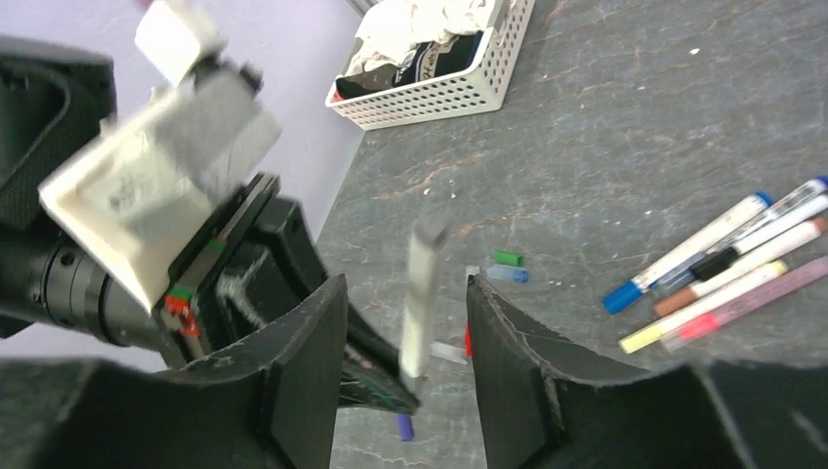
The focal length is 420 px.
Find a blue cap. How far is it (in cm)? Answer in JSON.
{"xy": [628, 293], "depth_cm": 34.4}
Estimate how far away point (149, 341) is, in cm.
17.0
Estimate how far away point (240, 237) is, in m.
0.161
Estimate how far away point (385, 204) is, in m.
0.605
